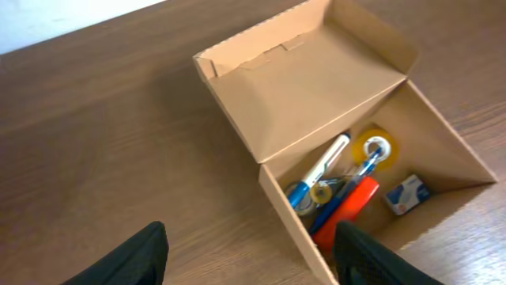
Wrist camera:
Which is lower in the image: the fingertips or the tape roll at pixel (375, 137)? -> The fingertips
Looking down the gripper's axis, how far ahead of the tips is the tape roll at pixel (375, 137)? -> 24.6 centimeters
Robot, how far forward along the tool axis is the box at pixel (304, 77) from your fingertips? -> 23.2 centimeters
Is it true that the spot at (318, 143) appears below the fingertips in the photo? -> No
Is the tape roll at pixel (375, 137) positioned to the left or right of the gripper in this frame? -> Right
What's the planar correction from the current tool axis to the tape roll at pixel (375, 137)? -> Right by 16.6 centimeters / down by 7.4 centimeters
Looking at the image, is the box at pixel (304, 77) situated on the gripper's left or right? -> Right
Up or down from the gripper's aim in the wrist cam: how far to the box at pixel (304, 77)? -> Up by 0.9 centimeters
